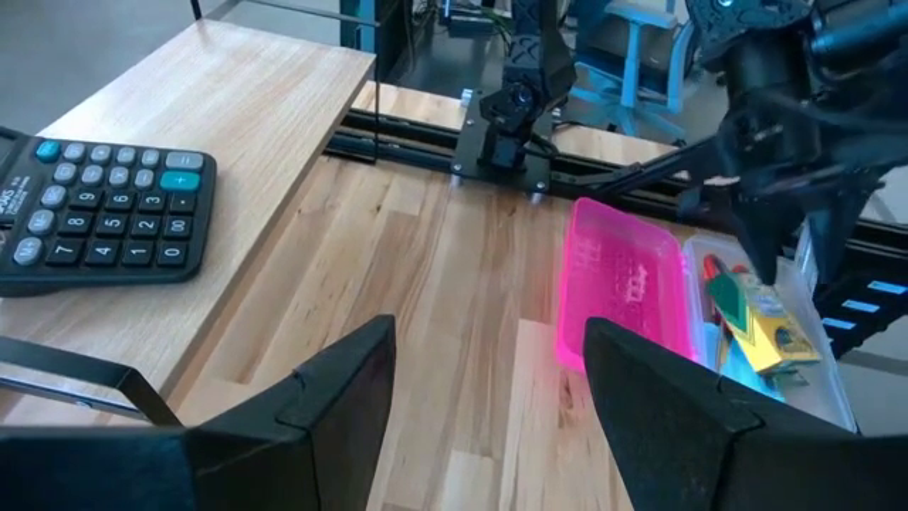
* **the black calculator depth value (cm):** 28.1
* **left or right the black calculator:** left
